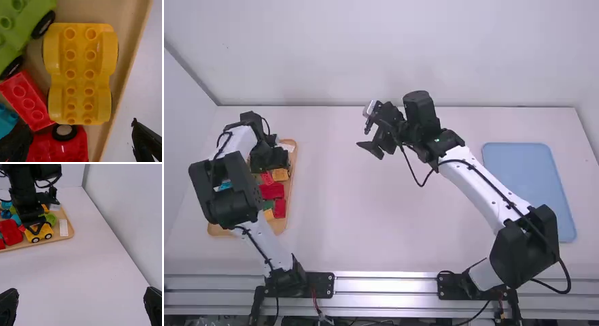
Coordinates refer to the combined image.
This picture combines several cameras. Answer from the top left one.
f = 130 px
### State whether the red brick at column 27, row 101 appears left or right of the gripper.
left

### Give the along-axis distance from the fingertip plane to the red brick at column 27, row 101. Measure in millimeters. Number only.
41

